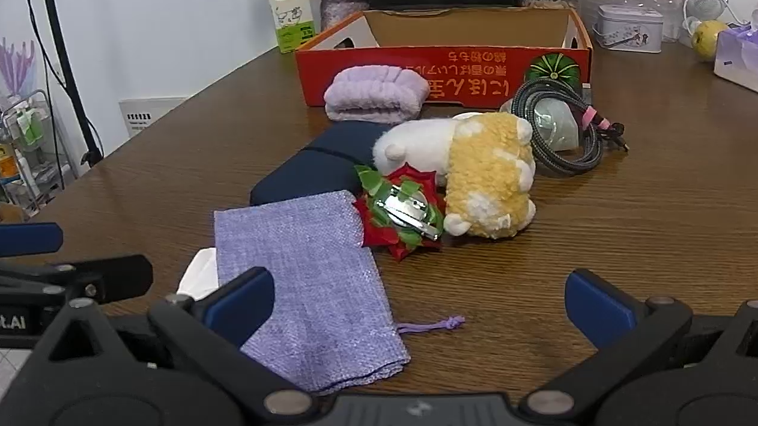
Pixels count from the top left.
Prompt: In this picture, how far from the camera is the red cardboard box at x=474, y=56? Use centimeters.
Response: Depth: 44.5 cm.

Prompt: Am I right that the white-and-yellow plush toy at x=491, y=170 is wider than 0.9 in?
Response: Yes.

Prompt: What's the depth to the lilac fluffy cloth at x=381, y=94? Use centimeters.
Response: Its depth is about 43.5 cm.

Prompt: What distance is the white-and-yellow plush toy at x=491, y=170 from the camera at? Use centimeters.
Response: That's 27.1 cm.

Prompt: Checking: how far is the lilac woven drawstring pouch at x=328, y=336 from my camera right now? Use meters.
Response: 0.221 m from the camera.

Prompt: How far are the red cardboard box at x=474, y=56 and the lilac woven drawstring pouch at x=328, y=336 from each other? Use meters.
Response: About 0.319 m.

